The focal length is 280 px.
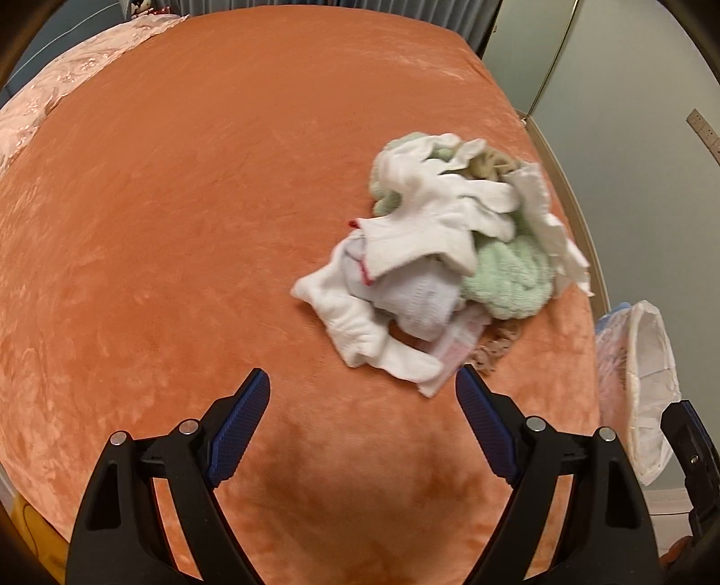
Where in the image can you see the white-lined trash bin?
(639, 383)

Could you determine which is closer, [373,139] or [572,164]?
[373,139]

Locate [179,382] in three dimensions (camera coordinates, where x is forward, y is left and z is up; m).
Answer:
(0.154, 0.123, -0.061)

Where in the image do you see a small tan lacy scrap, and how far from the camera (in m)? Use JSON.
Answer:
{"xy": [495, 347], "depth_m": 0.189}

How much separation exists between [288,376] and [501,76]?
2051mm

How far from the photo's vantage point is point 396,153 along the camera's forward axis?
0.163 m

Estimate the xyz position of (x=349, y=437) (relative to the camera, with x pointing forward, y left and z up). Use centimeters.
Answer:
(15.9, 0.7, -9.2)

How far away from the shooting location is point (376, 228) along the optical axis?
158 mm

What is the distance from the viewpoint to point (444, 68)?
44.5 centimetres

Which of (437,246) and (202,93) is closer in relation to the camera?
(437,246)

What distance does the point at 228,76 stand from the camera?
32.4 centimetres

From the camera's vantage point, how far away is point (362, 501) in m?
0.141

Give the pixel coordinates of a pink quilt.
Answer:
[53,99]

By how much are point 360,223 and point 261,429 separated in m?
0.143

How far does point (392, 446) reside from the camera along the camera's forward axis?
0.524 ft

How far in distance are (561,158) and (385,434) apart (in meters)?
1.702

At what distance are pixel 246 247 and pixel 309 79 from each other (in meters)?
0.325

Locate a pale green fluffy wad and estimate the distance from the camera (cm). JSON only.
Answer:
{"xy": [509, 279], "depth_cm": 16.5}

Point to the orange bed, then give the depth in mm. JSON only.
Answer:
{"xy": [180, 225], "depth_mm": 201}

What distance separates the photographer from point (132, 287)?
17.2 cm

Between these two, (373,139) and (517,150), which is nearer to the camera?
(373,139)

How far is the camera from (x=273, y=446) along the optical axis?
149 mm
